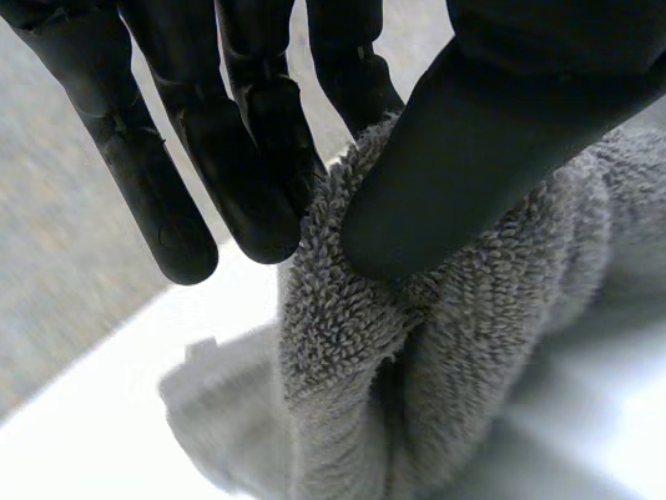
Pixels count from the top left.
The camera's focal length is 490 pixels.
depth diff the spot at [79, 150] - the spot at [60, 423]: 11.8 centimetres
